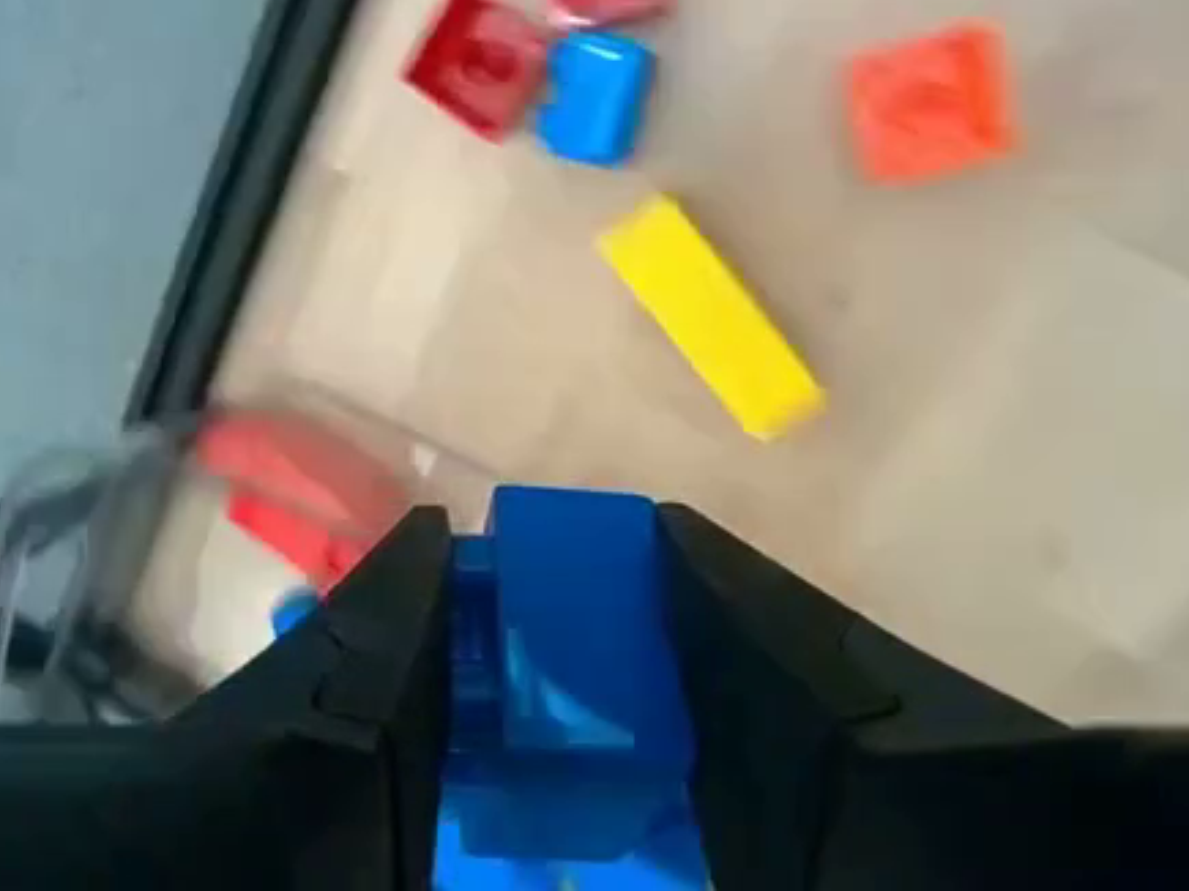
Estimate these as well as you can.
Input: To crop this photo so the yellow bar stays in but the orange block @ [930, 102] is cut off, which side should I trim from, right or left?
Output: right
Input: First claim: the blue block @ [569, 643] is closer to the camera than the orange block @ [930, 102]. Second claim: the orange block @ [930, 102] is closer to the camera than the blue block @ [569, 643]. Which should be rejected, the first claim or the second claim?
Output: the second claim
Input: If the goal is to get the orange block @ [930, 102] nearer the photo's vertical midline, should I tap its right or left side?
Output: right
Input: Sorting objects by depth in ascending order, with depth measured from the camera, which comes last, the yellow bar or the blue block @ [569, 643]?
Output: the yellow bar
